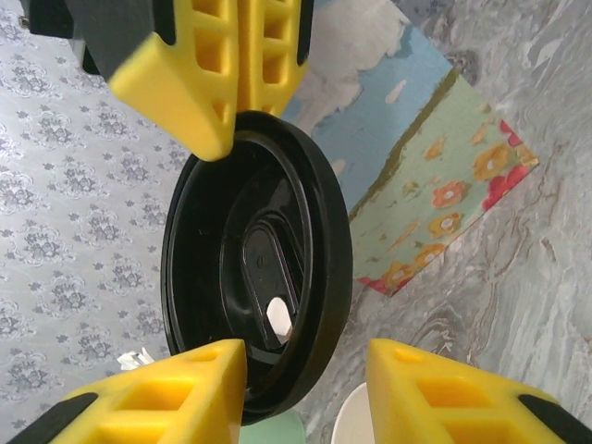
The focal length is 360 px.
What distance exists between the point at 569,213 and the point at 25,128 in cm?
71.7

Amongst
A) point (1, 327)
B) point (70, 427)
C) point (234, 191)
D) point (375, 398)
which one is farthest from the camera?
point (1, 327)

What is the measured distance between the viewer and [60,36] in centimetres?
16.0

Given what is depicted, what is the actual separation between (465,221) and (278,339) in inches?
12.58

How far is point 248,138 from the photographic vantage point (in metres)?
0.106

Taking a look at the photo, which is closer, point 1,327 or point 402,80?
point 402,80

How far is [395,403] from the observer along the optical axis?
0.065 metres

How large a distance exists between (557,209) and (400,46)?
19.9cm

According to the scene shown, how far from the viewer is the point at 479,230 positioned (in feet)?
1.208

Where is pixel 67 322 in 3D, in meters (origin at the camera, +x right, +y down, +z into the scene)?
(-0.354, 0.152, 0.547)

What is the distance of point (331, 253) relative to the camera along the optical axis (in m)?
0.079

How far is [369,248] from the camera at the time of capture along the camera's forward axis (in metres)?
0.361

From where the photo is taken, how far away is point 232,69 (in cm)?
10.4

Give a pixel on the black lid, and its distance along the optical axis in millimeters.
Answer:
(264, 259), 117 millimeters

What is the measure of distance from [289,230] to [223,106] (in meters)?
0.042

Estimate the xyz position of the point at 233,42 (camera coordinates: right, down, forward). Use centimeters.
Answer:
(-1.9, -5.1, 10.2)

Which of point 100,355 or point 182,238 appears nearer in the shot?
point 182,238

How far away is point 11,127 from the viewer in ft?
1.799
